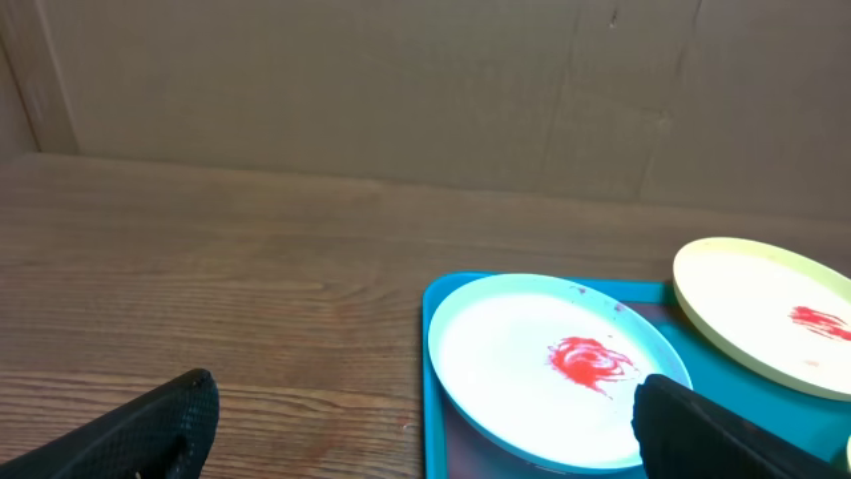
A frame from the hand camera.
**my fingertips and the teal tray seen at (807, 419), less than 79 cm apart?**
Yes.

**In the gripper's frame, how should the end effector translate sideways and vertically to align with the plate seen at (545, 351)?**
Right 9.2 cm, down 15.5 cm.

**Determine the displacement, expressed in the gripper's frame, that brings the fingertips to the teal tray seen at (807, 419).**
Right 26.9 cm, down 17.4 cm, forward 14.6 cm.

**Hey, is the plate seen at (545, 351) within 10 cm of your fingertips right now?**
No.

